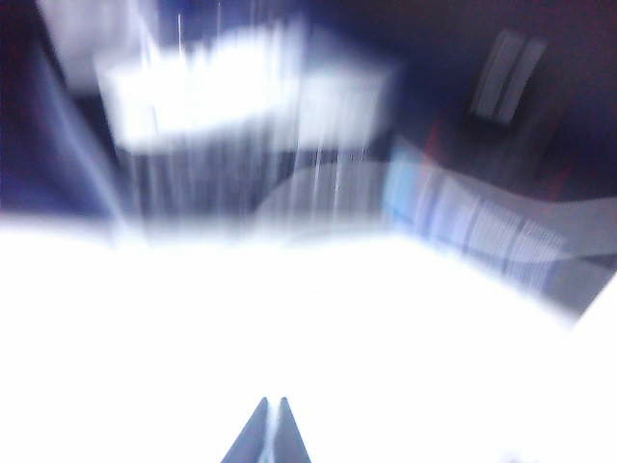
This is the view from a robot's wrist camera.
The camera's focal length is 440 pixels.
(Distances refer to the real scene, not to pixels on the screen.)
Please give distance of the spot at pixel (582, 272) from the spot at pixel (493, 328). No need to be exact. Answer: Best guess: 4 inches.
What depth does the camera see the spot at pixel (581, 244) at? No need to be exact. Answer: Looks like 14 inches.
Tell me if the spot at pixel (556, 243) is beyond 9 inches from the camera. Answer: Yep
